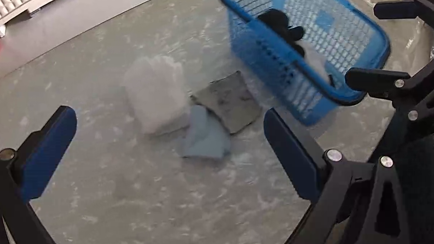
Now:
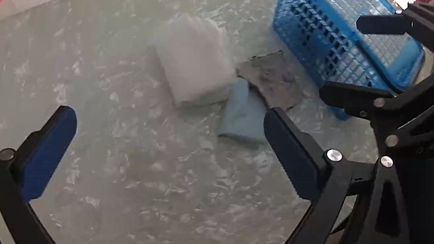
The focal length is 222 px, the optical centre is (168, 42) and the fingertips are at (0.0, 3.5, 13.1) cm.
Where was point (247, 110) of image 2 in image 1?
[205, 133]
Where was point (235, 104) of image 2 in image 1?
[193, 129]
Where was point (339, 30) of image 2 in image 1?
[276, 52]
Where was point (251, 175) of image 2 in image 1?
[216, 187]
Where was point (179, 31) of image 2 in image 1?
[140, 73]
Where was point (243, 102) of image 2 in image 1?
[201, 126]
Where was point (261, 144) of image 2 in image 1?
[223, 161]
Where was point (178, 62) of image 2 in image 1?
[141, 101]
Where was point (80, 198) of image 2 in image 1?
[83, 217]
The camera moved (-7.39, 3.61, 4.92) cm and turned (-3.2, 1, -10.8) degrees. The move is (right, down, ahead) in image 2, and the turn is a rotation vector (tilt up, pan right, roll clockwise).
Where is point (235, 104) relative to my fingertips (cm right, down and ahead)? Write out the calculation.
Same point in image 1: (193, 129)
Lens distortion: small
With the camera's turn undone = (193, 129) rotated by (3.2, -1, 10.8) degrees = (173, 118)
Parallax in x = 173 - 235 = -62 px
Pixels from centre = 173 - 168 = 5 px
Depth = (focal length · move right - pixels from centre · move ahead) / parallax = (222 · (-7.39) - 5 · 4.92) / (-62) = (-1640.58 - 24.6) / (-62) = -1665.18 / (-62) = 26.9 cm
Right of the camera ≈ 8.7 cm
Down from the camera ≈ 7.9 cm
From the fingertips = (right, down, depth) - fingertips = (8.7, 7.9, 26.9) - (0.0, 3.5, 13.1) = (8.7, 4.4, 13.8) cm
Would the fingertips close on that exact spot? no
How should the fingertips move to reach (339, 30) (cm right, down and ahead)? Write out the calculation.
Same point in image 1: (276, 52)
Lens distortion: too large to triangulate
Depth by eye ≈ 20.7 cm
Right of the camera ≈ 20.4 cm
Down from the camera ≈ -1.5 cm
From the fingertips = (right, down, depth) - fingertips = (20.4, -1.5, 20.7) - (0.0, 3.5, 13.1) = (20.4, -5.0, 7.6) cm
Would the fingertips close on that exact spot? no
